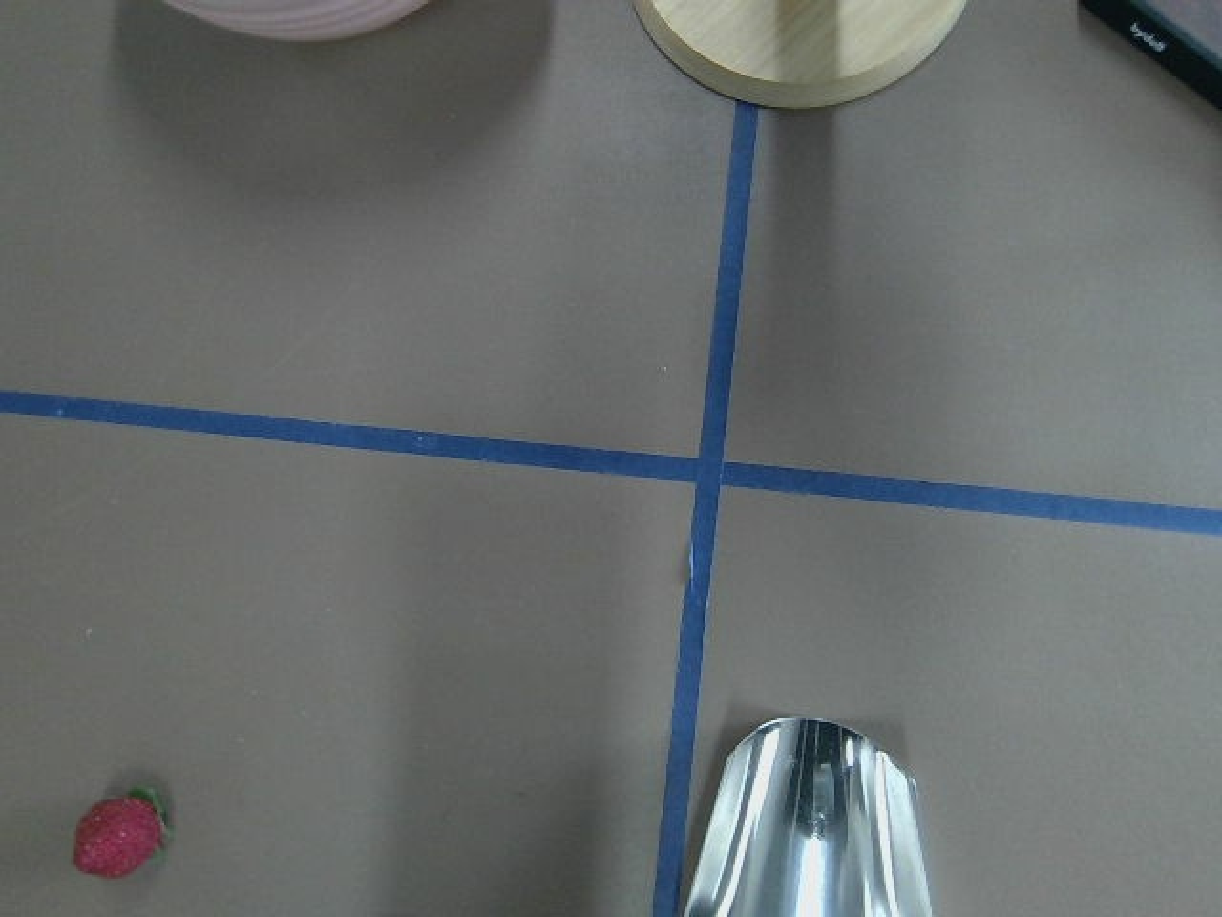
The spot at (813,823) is 1.6 centimeters above the table.
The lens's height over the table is 36.6 centimeters.
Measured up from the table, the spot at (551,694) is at 0.0 centimeters.
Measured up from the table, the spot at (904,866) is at 1.9 centimeters.
